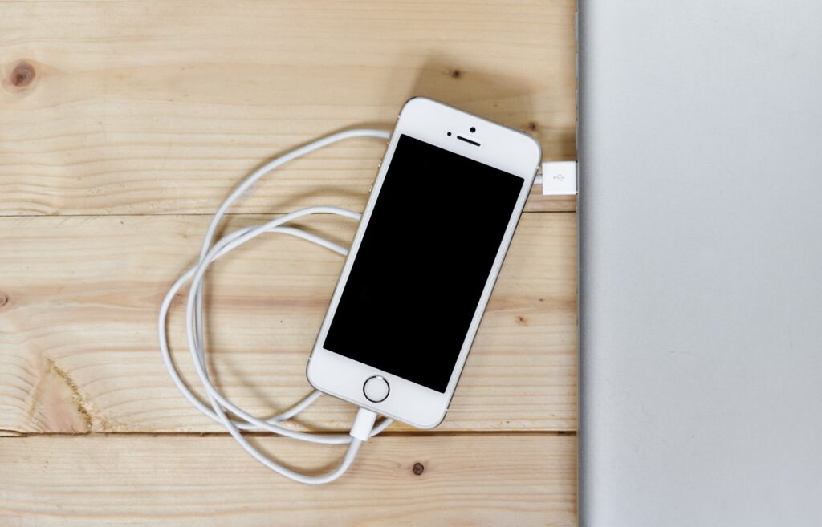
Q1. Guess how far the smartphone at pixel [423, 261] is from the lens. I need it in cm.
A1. 33.5

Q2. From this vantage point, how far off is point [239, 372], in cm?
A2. 35.6

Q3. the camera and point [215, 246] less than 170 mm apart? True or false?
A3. False.

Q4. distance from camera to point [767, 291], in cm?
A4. 30.4

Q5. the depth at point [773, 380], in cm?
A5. 30.3

